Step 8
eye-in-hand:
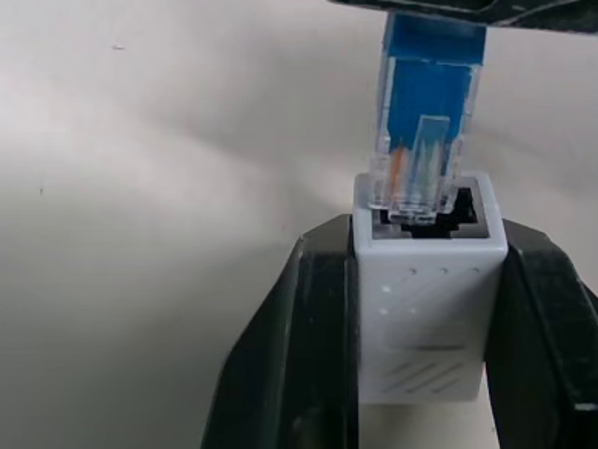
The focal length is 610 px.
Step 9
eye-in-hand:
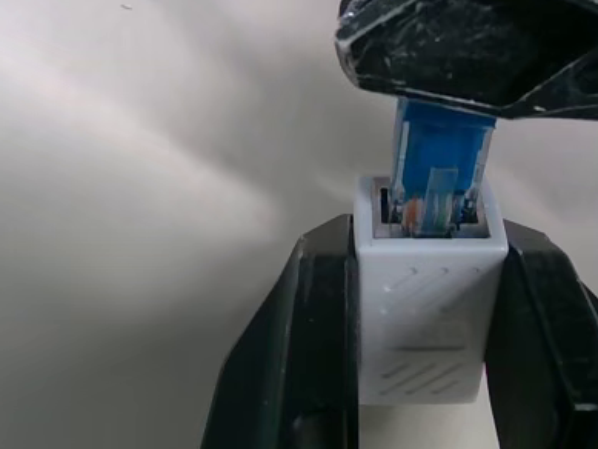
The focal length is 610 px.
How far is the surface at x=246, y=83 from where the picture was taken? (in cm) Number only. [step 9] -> 12.5
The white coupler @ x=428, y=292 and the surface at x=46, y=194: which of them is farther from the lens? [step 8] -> surface at x=46, y=194
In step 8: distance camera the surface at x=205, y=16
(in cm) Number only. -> 13.2
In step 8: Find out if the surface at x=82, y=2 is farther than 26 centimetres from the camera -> no
